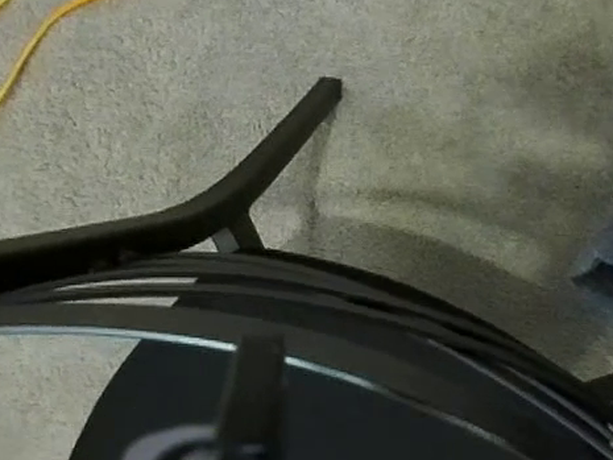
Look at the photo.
point (78,4) camera distance: 1200 mm
point-to-point distance point (334,218)–point (119,243): 636 mm
measured depth of point (392,61): 1134 mm
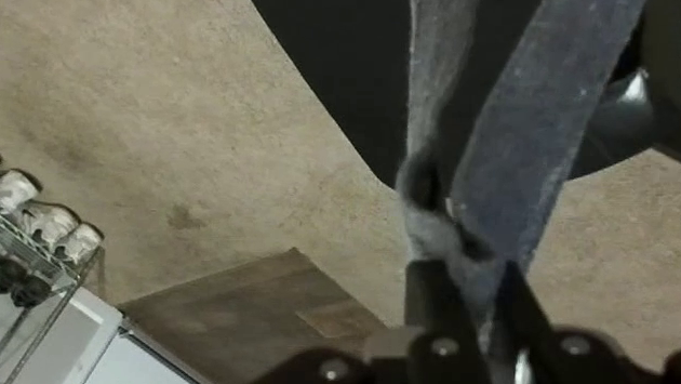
point (195,38) camera distance: 1654 mm
point-to-point distance point (296,292)–point (342,75): 1549 mm
measured depth of point (4,327): 2676 mm
